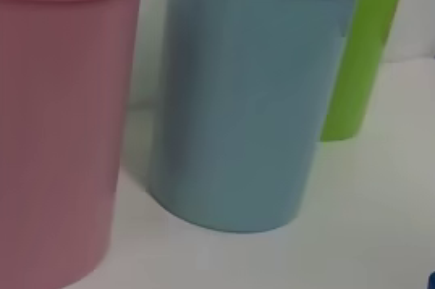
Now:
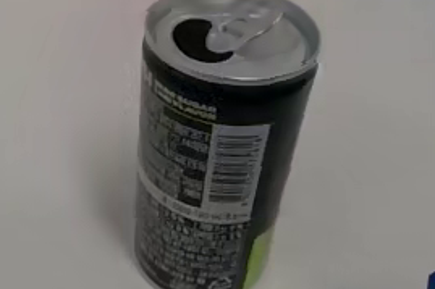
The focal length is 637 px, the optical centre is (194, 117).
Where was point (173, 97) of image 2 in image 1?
out of view
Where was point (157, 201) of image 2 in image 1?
out of view
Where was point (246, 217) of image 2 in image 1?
out of view
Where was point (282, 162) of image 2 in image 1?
out of view
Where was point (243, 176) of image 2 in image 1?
out of view
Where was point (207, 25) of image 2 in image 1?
out of view
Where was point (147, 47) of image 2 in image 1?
out of view
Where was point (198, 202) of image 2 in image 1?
out of view
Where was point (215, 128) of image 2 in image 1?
out of view
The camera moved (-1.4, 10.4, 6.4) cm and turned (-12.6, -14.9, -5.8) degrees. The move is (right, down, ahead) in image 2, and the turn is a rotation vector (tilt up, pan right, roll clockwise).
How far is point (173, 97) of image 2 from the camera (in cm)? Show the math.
Match in image 1: out of view, so can't triangulate
Depth by eye ≈ 17.8 cm
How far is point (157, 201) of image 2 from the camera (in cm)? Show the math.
Match in image 1: out of view, so can't triangulate
Depth by eye ≈ 20.7 cm
